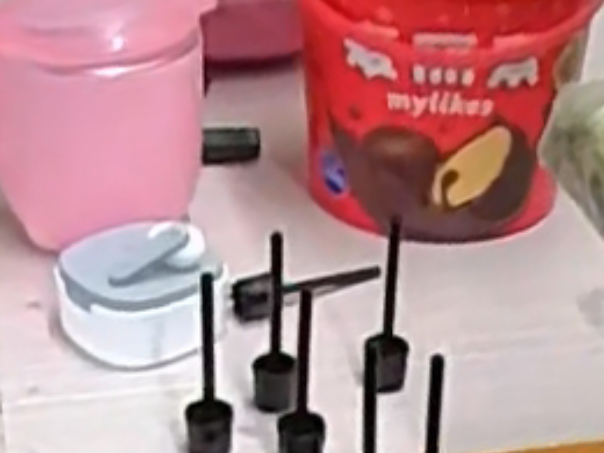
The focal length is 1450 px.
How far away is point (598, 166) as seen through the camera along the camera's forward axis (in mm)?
352

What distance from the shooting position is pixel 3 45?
52.4cm

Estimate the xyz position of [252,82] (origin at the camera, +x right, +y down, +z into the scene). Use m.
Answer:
(-0.024, -0.071, 0.725)

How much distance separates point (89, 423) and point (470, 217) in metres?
0.178

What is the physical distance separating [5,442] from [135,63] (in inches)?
5.49

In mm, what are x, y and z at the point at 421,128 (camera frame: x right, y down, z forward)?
(45, -37, 546)

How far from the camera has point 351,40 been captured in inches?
22.02

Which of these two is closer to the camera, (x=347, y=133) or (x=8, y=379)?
(x=8, y=379)

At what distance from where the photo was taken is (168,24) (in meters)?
0.531

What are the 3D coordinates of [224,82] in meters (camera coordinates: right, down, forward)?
(-0.037, -0.070, 0.716)

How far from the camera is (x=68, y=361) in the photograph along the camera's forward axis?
503 mm

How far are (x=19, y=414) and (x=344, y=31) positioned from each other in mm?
194

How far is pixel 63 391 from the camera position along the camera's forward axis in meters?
0.488

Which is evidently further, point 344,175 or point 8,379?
point 344,175

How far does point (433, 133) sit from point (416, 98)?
0.016 m

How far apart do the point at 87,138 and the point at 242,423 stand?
14.9 cm

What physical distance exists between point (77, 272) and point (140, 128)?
0.078m

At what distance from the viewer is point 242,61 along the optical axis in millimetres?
711

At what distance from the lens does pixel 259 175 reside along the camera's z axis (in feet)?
2.060

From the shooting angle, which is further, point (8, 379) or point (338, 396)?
point (338, 396)

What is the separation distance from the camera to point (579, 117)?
1.183ft
